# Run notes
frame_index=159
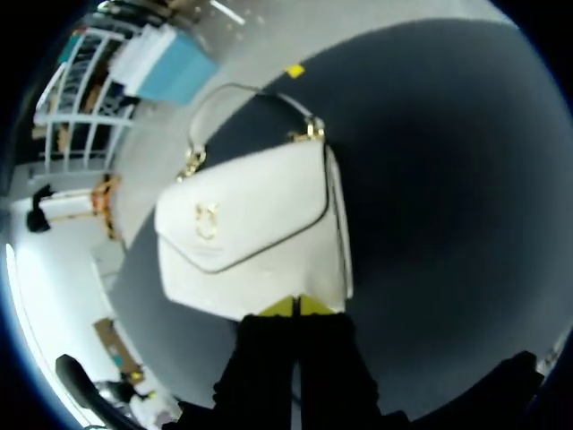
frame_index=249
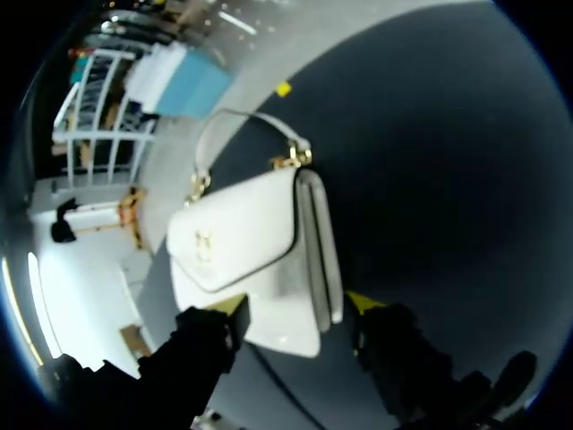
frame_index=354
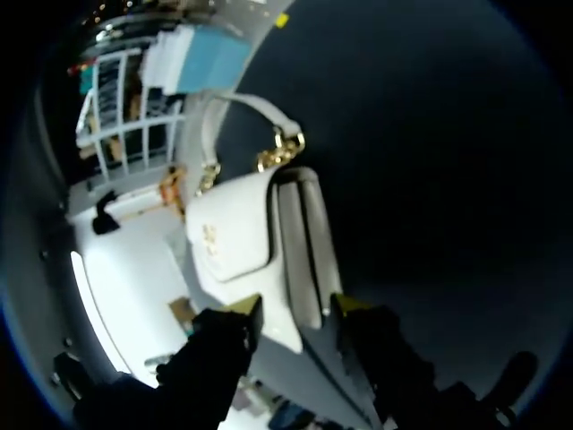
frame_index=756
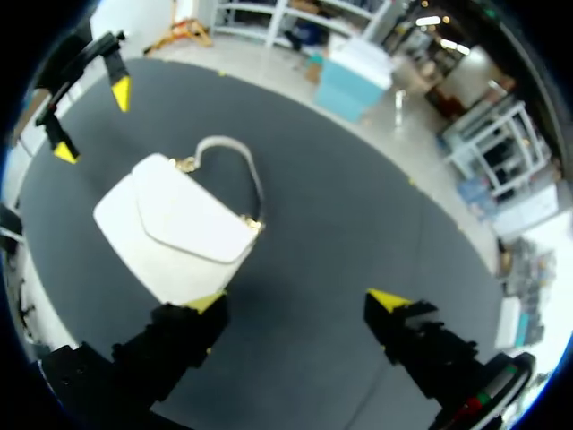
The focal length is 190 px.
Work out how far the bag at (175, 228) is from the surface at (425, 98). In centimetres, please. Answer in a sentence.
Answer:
The distance from the bag at (175, 228) to the surface at (425, 98) is 506.4 centimeters.
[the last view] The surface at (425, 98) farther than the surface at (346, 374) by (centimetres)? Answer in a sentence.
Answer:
The distance from the camera to the surface at (425, 98) minus the distance to the surface at (346, 374) comes out to 268.7 centimeters.
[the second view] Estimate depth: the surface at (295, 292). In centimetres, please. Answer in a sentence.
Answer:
The distance from the camera to the surface at (295, 292) is 10.9 centimeters.
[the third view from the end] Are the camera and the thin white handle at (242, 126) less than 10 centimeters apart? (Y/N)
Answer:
N
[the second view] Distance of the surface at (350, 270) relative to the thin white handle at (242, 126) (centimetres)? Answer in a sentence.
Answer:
The 3D distance between the thin white handle at (242, 126) and the surface at (350, 270) comes to 19.0 centimeters.
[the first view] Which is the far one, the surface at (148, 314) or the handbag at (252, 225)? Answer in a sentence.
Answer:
As for the surface at (148, 314) and the handbag at (252, 225), the farther away is the surface at (148, 314).
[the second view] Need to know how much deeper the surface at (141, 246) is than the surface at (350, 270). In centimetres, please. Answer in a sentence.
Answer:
The extra depth of the surface at (141, 246) over the surface at (350, 270) is 225.1 centimeters.
